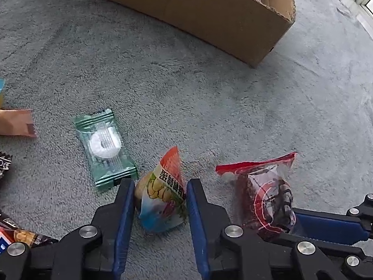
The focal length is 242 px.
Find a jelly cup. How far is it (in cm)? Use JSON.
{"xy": [161, 200], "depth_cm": 10.5}
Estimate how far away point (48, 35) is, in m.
0.167
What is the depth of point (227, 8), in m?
0.173
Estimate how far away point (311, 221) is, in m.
0.113
